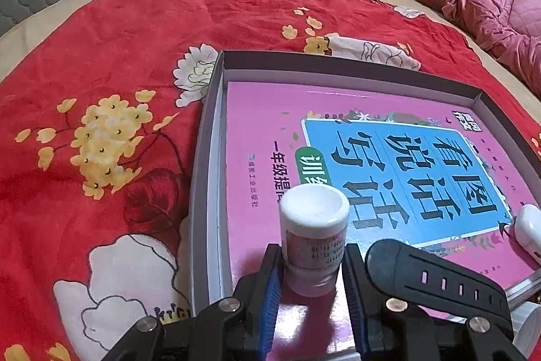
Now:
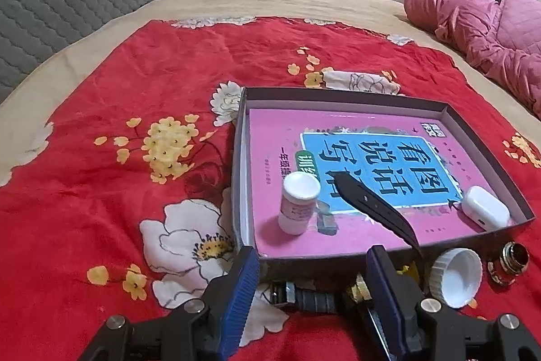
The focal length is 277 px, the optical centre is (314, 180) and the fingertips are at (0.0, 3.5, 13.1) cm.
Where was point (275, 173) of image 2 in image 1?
[266, 186]
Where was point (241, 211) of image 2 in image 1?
[209, 260]
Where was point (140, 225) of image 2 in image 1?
[54, 290]
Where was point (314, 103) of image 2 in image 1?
[319, 76]
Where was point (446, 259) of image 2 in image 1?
[518, 325]
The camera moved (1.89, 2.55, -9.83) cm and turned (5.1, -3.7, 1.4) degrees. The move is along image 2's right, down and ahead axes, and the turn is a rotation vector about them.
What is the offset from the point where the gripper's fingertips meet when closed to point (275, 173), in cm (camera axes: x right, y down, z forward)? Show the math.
In image 1: (266, 186)
Lens distortion: small
Without the rotation = (266, 186) rotated by (-5.1, 3.7, -1.4) degrees = (284, 212)
Parallax in y = 212 - 173 = 39 px
Pixels from centre = 212 - 180 = 32 px
Depth = (focal length × move down - pixels from centre × move ahead) / parallax = (277 × 2.55 - 32 × (-9.83)) / 39 = (706.35 - (-314.56)) / 39 = 1020.91 / 39 = 26.2 cm
Right of the camera = (x - centre x) × depth / focal length = (275 - 314) × 26.2 / 277 = -3.7 cm
Down from the camera = (y - centre y) × depth / focal length = (173 - 180) × 26.2 / 277 = -0.7 cm
From the fingertips = (right, down, depth) - fingertips = (-3.7, -0.7, 26.2) - (0.0, 3.5, 13.1) = (-3.7, -4.2, 13.1) cm
Between the fingers? no
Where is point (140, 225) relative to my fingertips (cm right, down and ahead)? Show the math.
In image 1: (54, 290)
Lens distortion: too large to triangulate
Estimated depth ≈ 17.6 cm
Right of the camera ≈ -13.1 cm
Down from the camera ≈ 3.4 cm
From the fingertips = (right, down, depth) - fingertips = (-13.1, 3.4, 17.6) - (0.0, 3.5, 13.1) = (-13.1, -0.1, 4.5) cm
Between the fingers? no
